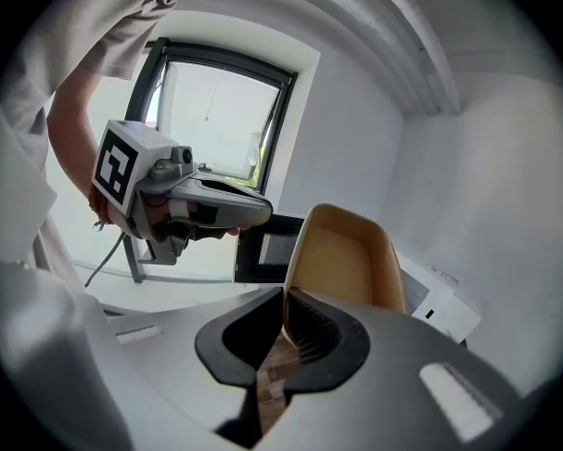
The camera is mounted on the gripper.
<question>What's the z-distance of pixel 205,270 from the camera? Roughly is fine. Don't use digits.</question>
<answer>Forty-six inches.</answer>
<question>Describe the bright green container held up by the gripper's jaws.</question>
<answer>The container at the gripper's jaws is tan or yellowish, not bright green.</answer>
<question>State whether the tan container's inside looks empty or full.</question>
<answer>Looks empty</answer>
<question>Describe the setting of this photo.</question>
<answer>It is an indoor room with white walls and a dark-framed window.</answer>
